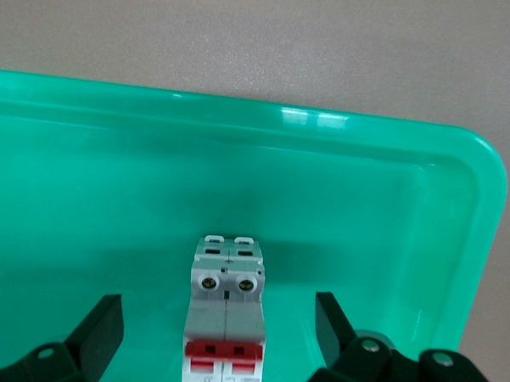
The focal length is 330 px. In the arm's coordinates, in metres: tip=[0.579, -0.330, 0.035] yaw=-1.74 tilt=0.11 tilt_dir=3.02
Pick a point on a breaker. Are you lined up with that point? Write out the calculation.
Breaker: at (224, 333)
Spot straight below the gripper: (218, 299)
Offset right in the picture ≈ 0.003 m
Offset up in the picture ≈ 0.001 m
Picture right, in the arm's axes = (cos(yaw), sin(yaw)) = (cos(-1.74), sin(-1.74)) = (-0.168, -0.986)
Picture up, in the arm's axes = (-sin(yaw), cos(yaw)) = (0.986, -0.168)
Move = offset right × picture right + offset up × picture up = 0.003 × (-0.168, -0.986) + 0.001 × (0.986, -0.168) = (0.000, -0.003) m
Target = tip + move = (0.579, -0.330) + (0.000, -0.003) = (0.579, -0.333) m
Distance to move = √(0.000² + (-0.003)²) = 0.003 m
Lined up (within 0.02 m)? 0.003 < 0.02, so yes
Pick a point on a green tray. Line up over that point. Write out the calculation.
Green tray: at (99, 182)
Spot straight below the gripper: (218, 299)
Offset right in the picture ≈ -0.069 m
Offset up in the picture ≈ 0.052 m
Picture right, in the arm's axes = (cos(yaw), sin(yaw)) = (cos(-1.74), sin(-1.74)) = (-0.168, -0.986)
Picture up, in the arm's axes = (-sin(yaw), cos(yaw)) = (0.986, -0.168)
Move = offset right × picture right + offset up × picture up = -0.069 × (-0.168, -0.986) + 0.052 × (0.986, -0.168) = (0.063, 0.059) m
Target = tip + move = (0.579, -0.330) + (0.063, 0.059) = (0.642, -0.271) m
Distance to move = √(0.063² + 0.059²) = 0.086 m
Already lined up (within 0.02 m)? 0.086 ≥ 0.02, so no
